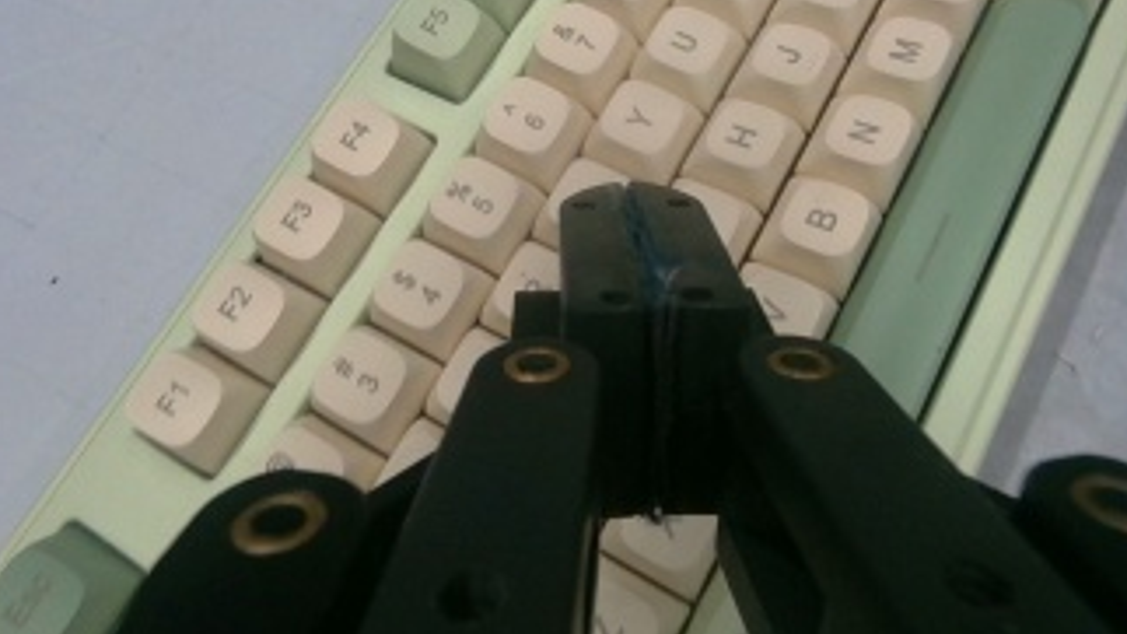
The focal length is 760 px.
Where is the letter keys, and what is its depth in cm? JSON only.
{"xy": [719, 124], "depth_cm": 13.9}
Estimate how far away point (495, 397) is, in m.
0.072
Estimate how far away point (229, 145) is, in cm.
19.9
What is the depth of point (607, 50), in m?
0.146
